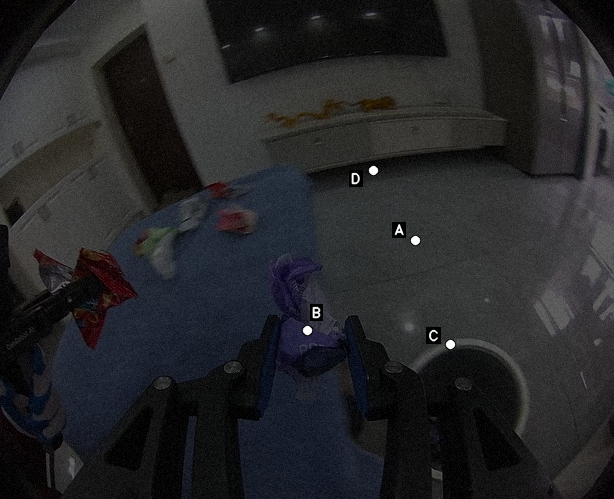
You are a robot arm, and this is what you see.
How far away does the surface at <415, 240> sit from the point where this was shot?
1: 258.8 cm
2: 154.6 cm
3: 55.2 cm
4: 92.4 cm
4
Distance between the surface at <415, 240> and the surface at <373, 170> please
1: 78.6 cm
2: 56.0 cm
1
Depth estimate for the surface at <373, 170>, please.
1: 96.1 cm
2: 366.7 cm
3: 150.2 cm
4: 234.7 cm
3
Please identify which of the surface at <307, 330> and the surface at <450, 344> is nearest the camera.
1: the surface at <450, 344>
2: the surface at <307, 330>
2
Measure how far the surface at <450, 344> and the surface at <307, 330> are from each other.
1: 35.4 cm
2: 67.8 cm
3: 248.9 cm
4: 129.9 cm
1
